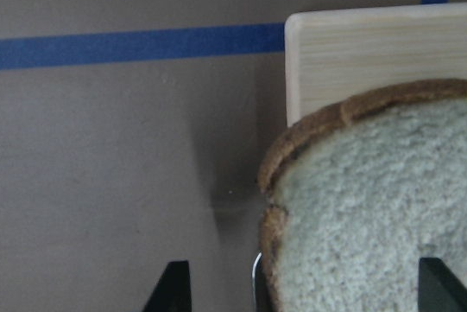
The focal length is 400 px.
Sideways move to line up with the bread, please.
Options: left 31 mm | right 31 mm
right 31 mm
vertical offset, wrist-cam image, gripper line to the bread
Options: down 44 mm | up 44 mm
up 44 mm
